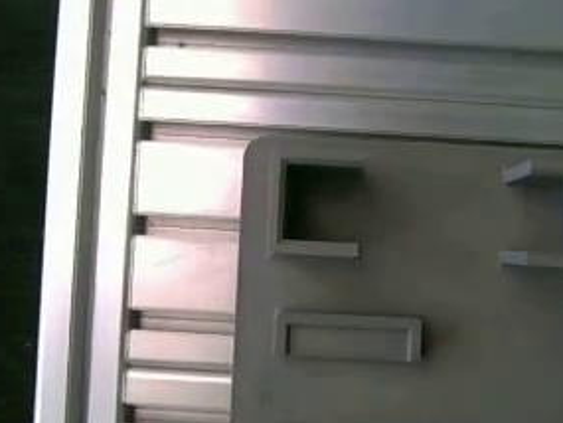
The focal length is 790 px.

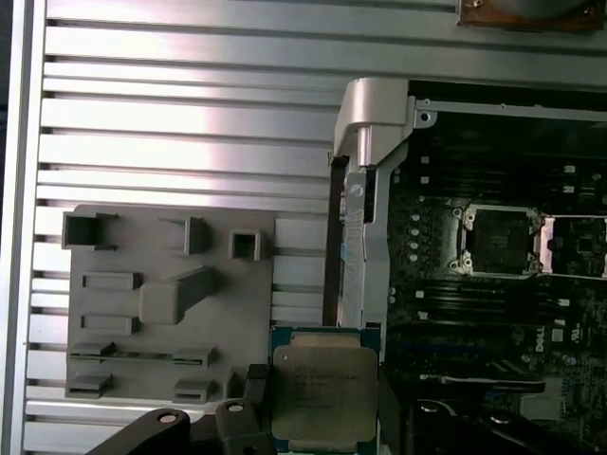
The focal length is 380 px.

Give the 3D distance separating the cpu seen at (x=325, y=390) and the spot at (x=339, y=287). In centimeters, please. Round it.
I get 24 cm.

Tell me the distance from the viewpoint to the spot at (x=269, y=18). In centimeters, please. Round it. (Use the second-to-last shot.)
I'd estimate 33 cm.

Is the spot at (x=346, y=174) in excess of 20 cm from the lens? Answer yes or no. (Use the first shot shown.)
Yes.

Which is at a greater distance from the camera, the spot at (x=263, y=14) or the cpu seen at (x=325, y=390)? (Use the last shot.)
Looks like the spot at (x=263, y=14).

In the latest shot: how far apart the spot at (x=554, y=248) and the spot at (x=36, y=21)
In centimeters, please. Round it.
Close to 61 cm.

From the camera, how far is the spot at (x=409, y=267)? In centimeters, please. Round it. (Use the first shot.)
Approximately 32 cm.

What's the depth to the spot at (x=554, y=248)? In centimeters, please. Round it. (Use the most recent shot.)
39 cm from the camera.

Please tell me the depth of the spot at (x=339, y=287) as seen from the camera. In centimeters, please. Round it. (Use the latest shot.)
Close to 39 cm.

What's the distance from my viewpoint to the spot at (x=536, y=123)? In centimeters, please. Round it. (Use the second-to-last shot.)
33 cm or so.

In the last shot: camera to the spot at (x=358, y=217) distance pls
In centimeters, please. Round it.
The depth is 28 cm.

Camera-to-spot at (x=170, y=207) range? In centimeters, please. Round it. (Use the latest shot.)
41 cm from the camera.

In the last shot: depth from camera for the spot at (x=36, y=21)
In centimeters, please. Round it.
41 cm from the camera.

